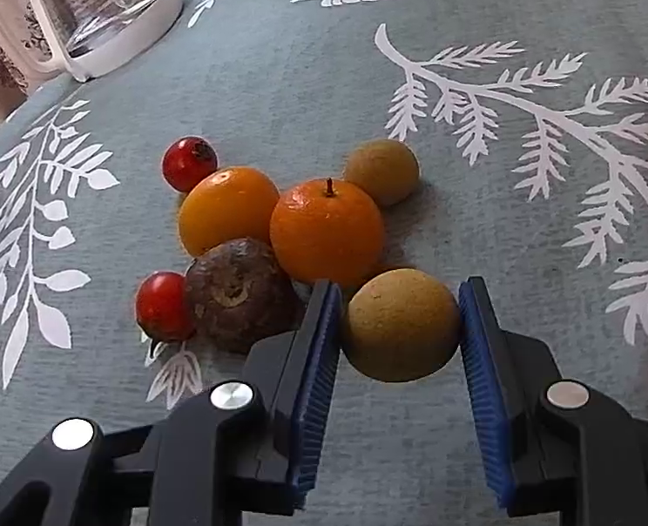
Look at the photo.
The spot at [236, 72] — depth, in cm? The depth is 34.7 centimeters.
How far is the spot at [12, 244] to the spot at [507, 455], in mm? Around 368 millimeters, point to point.
